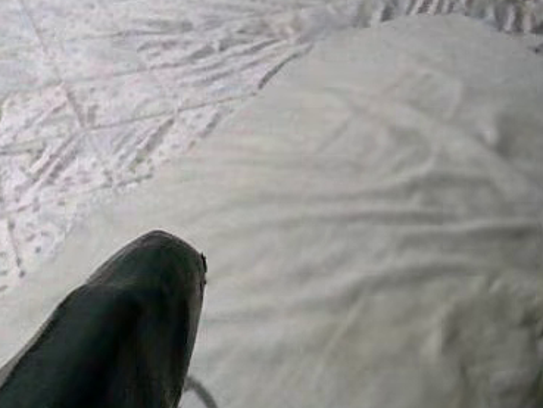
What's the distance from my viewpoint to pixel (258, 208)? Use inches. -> Roughly 13.6 in from the viewpoint.
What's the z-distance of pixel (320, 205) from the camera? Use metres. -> The depth is 0.341 m.
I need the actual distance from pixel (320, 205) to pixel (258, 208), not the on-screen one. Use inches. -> approx 1.4 in
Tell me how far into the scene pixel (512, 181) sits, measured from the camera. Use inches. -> About 13.9 in from the camera.
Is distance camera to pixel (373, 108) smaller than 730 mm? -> Yes
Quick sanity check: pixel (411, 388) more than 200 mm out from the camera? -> Yes
